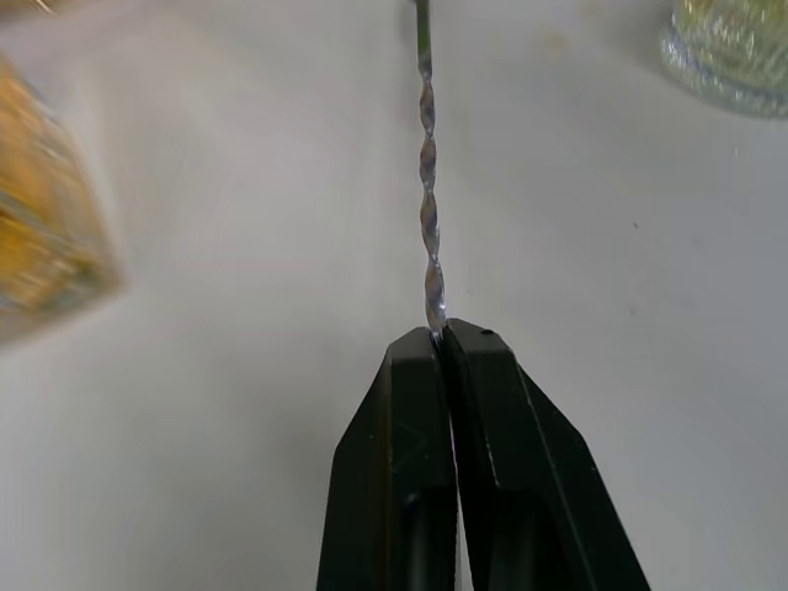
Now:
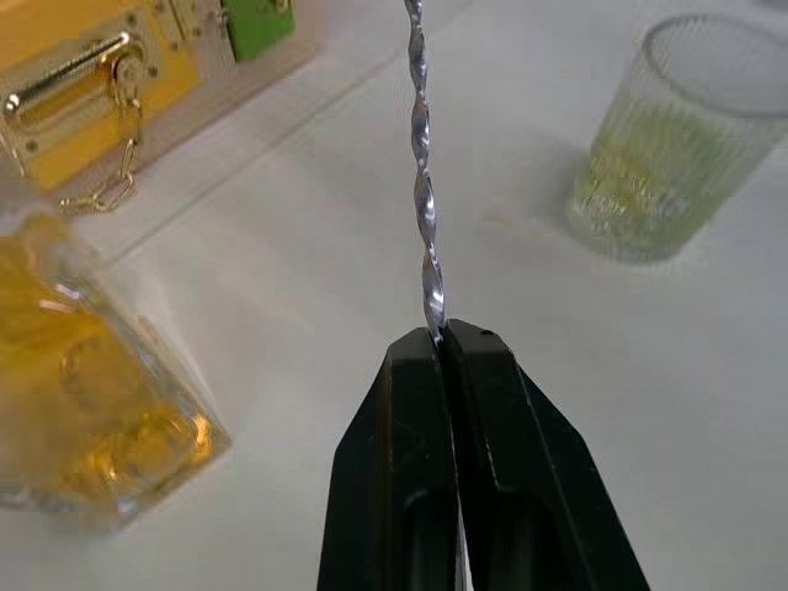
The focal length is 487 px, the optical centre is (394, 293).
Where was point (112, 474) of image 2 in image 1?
out of view
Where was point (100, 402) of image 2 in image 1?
out of view
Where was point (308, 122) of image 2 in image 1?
out of view
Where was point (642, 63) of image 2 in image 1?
out of view
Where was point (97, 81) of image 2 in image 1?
out of view
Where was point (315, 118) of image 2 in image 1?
out of view
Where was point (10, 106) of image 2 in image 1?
out of view
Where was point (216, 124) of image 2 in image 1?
out of view
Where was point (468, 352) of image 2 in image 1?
on the gripper
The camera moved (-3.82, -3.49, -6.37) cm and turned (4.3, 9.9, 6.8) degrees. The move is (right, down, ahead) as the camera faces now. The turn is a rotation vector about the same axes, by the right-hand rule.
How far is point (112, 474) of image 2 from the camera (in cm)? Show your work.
Same point in image 1: out of view, so can't triangulate
Depth: about 16.3 cm
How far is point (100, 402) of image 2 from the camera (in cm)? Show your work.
Same point in image 1: out of view, so can't triangulate
Depth: about 15.4 cm
